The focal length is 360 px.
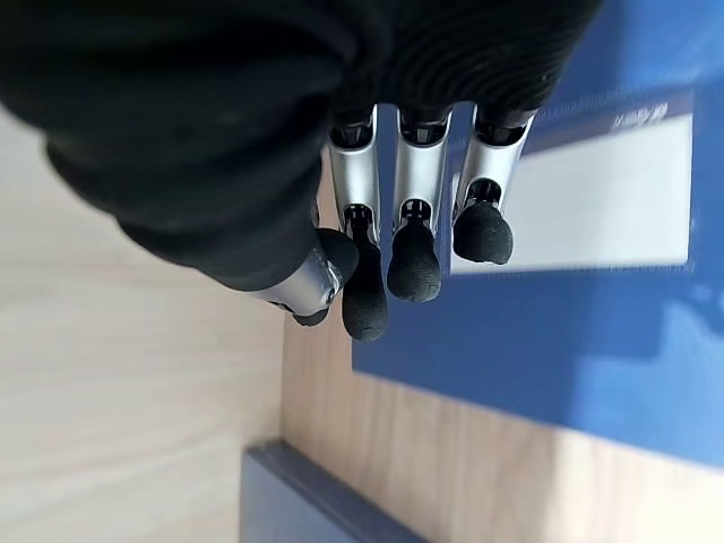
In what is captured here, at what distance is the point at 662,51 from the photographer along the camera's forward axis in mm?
148

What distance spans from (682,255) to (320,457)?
310 millimetres

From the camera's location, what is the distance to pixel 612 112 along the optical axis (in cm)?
16.3

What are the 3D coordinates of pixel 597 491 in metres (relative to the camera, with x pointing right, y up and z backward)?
(0.130, -0.105, -0.181)

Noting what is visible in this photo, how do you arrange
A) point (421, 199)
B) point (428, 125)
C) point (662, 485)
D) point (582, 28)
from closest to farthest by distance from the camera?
point (582, 28)
point (428, 125)
point (421, 199)
point (662, 485)

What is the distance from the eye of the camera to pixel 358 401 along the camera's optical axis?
0.309 meters

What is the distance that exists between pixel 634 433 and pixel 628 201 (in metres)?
0.102

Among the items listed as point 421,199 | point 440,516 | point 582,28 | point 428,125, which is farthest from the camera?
point 440,516

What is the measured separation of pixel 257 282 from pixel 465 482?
8.88 inches

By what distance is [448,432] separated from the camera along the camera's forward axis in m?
0.244

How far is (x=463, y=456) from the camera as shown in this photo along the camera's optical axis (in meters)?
0.236

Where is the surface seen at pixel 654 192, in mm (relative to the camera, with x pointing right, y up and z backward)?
(134, 41, -153)

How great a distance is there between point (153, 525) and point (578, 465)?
324 millimetres

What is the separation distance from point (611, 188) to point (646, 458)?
0.425 feet

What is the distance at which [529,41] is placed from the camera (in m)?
0.058

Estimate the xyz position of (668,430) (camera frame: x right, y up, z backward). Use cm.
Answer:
(13.3, -5.9, -14.5)

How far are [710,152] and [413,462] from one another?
0.798 ft

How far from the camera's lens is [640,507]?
168 millimetres

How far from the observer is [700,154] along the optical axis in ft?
0.465

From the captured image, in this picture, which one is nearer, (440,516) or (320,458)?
(440,516)

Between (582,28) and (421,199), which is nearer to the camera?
(582,28)

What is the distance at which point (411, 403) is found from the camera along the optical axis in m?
0.267

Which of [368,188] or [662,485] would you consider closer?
[368,188]
